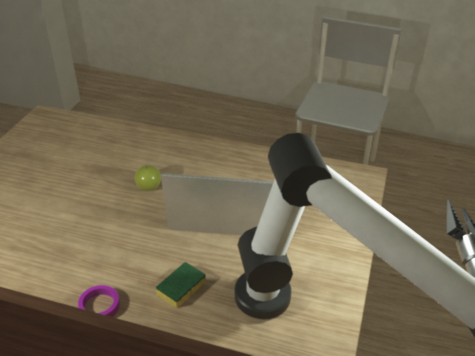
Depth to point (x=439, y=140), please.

3.63 meters

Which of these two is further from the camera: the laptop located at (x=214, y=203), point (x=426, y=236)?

Point (x=426, y=236)

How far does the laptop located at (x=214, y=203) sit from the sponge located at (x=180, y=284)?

0.24 meters

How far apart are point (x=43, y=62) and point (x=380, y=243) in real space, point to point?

3.05 meters

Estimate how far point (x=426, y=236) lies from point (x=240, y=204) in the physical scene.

1.74 meters

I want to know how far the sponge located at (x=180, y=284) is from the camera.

1.43 meters

